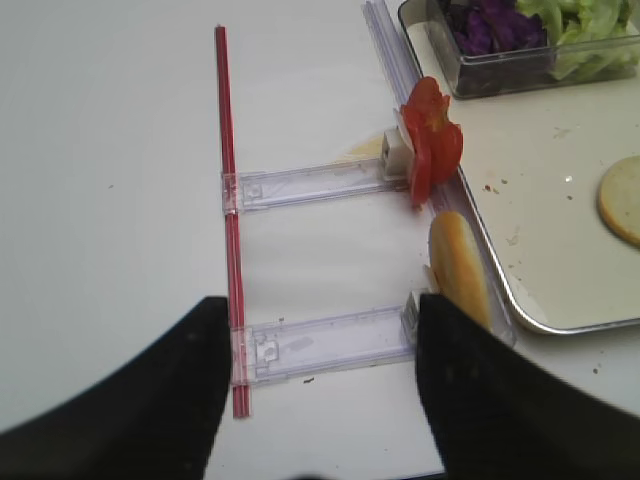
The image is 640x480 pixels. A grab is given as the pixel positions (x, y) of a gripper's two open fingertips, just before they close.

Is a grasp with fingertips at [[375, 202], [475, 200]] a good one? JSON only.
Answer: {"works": false, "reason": "off_balance"}

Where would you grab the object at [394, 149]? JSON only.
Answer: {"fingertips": [[361, 152], [473, 143]]}

